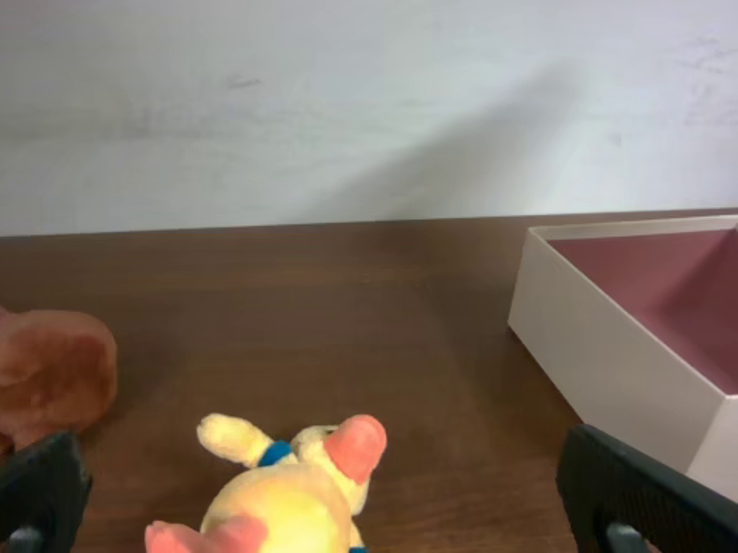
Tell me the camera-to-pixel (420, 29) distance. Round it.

52 cm

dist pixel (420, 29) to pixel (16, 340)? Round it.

47 cm

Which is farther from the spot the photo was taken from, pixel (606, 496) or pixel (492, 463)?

pixel (492, 463)

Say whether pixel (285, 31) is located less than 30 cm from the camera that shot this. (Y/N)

N

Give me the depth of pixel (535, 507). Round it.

29 cm

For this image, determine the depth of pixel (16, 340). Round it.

27 cm

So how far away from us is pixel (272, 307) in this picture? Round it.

44 cm

